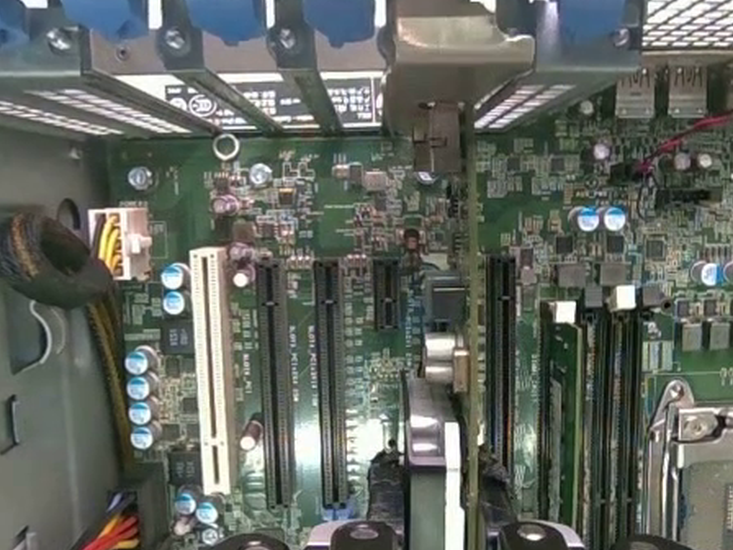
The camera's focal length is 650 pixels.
**Which is the closer of the two, the motherboard at pixel (666,213) or the gpu at pixel (436,490)?**
the gpu

**Could you estimate how far the point at (301,347) is from the camera?**
9.2 inches

**Compute the norm of the vector from the gpu at pixel (436,490) to the motherboard at pixel (666,213).**
5.9 inches

**How far off is the point at (558,143) from the point at (439,233)?**
2.1 inches

**Camera distance of the point at (439,233)?**
9.0 inches

**Depth reading at the point at (290,380)?**
9.3 inches

**At what distance from the camera does the point at (360,310) appear?**
9.2 inches

**What depth does the camera see the point at (125,115) at?**
6.9 inches

